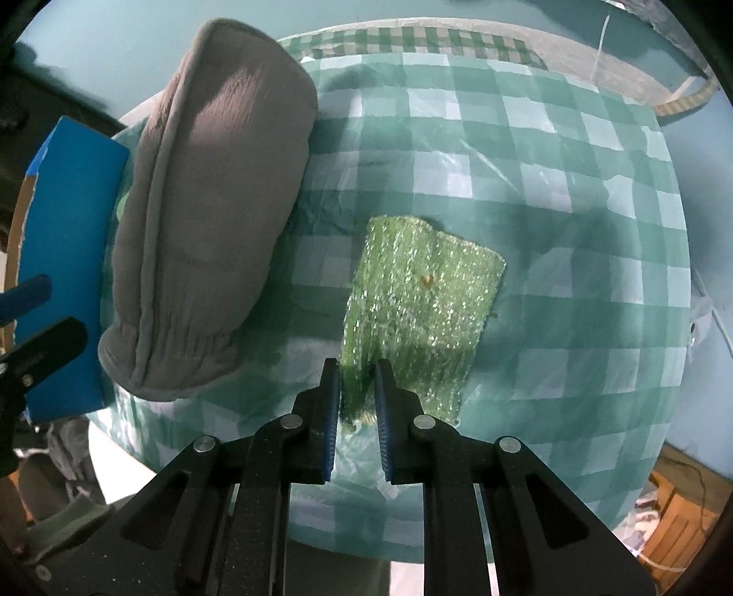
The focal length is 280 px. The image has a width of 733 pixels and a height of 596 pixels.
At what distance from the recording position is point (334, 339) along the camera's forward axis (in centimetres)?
15.8

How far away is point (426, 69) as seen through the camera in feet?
0.505

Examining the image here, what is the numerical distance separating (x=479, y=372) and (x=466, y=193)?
0.101m

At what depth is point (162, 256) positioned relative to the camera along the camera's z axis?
0.107 metres

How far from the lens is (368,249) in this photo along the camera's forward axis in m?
0.143

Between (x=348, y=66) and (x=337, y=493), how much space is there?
1.006ft

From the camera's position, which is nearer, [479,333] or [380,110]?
[479,333]

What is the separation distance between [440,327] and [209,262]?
0.116 metres

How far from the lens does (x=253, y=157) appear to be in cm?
12.0

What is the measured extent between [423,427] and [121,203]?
0.331m

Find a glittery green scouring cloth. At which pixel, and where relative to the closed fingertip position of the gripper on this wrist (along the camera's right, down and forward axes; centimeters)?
[420,301], offset (3.1, -3.4, 0.6)

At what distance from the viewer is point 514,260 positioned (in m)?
0.139

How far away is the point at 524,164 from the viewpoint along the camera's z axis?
5.45 inches

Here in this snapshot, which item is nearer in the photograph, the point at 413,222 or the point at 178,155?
the point at 178,155

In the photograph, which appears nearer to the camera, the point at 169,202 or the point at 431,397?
the point at 169,202

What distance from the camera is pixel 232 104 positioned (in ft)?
0.342

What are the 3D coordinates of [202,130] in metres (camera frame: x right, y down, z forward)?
(-0.071, -0.077, 0.101)

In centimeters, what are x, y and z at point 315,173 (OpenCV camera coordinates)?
(-2.5, -7.7, 16.6)
